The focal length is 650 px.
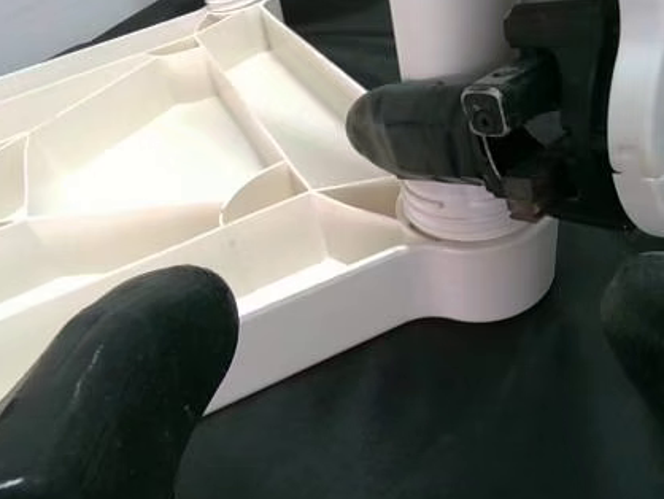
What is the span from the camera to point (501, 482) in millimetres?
170

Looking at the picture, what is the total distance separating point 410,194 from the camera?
212 mm

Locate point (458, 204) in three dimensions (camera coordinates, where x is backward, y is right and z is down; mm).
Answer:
(-200, 39, -14)

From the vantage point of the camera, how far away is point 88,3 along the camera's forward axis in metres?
0.57

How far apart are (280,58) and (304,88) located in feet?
0.17

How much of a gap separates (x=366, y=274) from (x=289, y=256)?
0.04m

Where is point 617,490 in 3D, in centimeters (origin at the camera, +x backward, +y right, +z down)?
(-15.9, 7.1, 6.0)

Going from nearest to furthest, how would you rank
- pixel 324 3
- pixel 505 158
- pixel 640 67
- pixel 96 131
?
pixel 640 67 → pixel 505 158 → pixel 96 131 → pixel 324 3

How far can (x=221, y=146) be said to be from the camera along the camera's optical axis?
33.7 cm

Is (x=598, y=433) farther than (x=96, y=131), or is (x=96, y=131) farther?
(x=96, y=131)

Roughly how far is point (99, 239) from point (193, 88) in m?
0.16

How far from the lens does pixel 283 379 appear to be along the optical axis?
0.22 m

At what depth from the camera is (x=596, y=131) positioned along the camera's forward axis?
14.0 centimetres

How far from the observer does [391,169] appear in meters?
0.20

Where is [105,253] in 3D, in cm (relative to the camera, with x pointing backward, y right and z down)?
(-26.3, -8.9, 0.1)

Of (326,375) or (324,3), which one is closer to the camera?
(326,375)

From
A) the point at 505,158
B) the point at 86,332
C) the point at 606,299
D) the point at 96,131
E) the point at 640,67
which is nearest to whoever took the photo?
the point at 86,332

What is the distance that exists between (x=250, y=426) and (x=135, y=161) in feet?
0.62

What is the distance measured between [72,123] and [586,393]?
29.8 cm

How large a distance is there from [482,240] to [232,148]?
0.548ft

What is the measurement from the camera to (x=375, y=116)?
19.5 cm

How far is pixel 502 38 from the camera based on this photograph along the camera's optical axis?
0.579 ft

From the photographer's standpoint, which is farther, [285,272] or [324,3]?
[324,3]
